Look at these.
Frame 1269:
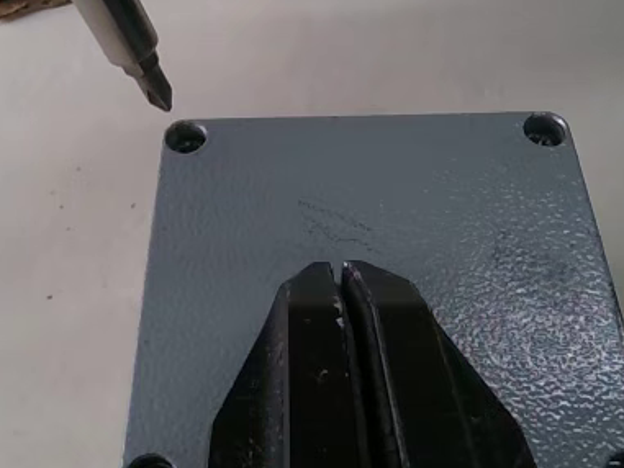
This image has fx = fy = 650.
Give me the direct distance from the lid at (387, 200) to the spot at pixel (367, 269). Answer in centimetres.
1.8 centimeters

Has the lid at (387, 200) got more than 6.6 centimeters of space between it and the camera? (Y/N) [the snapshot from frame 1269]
Y

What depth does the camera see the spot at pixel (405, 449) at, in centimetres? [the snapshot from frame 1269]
6.1 centimeters

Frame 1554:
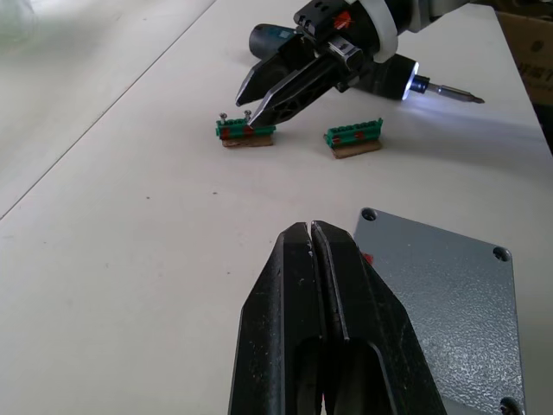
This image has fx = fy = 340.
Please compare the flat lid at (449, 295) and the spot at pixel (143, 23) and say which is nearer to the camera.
The flat lid at (449, 295)

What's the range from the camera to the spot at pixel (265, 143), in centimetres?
28.2 centimeters

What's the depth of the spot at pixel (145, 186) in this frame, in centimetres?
25.0 centimeters

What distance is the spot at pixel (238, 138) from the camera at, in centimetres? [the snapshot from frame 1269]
12.0 centimeters

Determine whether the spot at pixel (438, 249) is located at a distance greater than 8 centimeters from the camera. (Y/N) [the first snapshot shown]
Y

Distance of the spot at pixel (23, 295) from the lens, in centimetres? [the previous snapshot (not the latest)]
16.9 centimeters

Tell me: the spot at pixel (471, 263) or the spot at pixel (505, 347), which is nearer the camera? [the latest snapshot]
The spot at pixel (505, 347)

